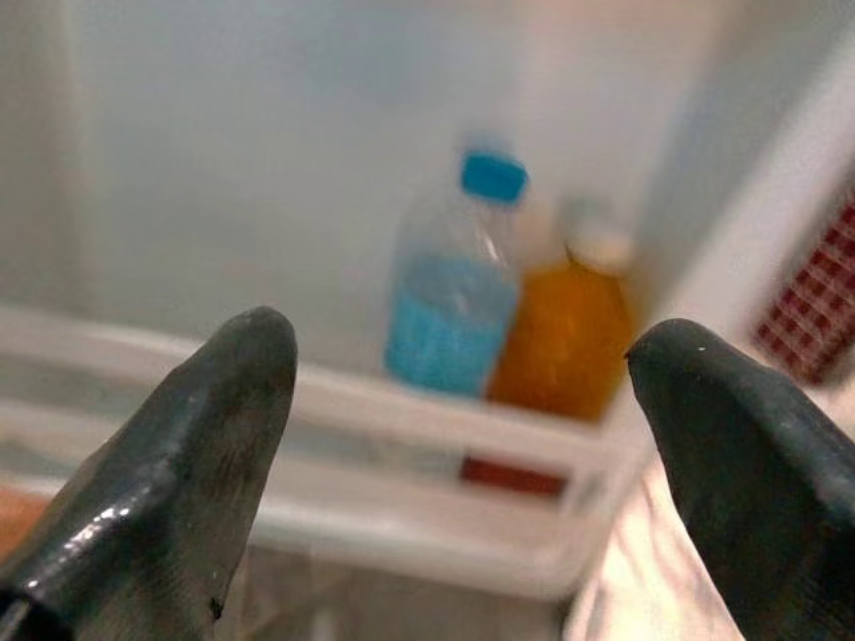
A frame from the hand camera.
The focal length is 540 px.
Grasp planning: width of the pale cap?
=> Probably around 0.029 meters.
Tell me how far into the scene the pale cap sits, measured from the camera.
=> That's 0.262 meters.
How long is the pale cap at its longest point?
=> close to 0.045 meters
